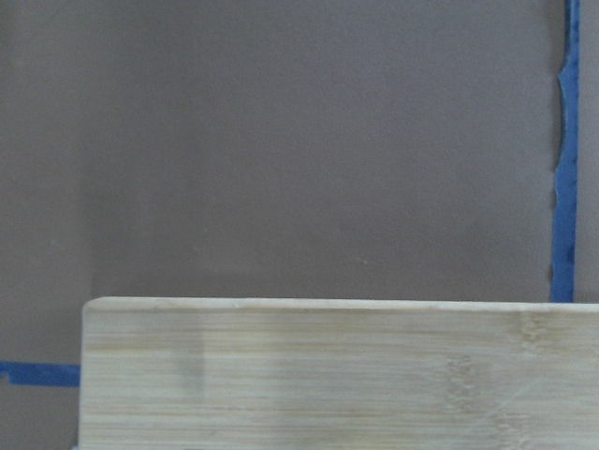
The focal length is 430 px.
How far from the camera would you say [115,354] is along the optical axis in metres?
0.18

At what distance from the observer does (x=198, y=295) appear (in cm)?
19.8

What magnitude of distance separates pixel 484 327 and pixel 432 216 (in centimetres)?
5.2

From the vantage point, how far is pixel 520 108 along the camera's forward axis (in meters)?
0.20

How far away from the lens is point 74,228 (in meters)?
0.20

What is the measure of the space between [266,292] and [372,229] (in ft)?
0.18

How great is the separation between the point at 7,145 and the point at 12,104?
0.02 meters

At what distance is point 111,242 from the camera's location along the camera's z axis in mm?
199

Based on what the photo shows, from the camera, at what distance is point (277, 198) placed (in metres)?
0.20

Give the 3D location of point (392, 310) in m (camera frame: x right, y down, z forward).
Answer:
(0.038, 0.036, 0.177)

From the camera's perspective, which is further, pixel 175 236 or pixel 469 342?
pixel 175 236

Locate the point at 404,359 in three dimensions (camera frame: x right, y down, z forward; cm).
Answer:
(4.2, 5.5, 17.6)

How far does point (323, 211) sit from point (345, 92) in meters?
0.06

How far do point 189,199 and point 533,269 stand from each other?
0.16 meters

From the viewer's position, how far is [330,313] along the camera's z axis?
177 millimetres

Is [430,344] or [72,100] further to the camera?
[72,100]

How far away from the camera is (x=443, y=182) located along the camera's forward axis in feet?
0.64

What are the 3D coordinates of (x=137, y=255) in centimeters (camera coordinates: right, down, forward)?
(-7.5, 1.5, 19.9)

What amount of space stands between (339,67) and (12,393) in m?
0.21

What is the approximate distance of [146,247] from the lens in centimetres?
19.9

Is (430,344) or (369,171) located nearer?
(430,344)
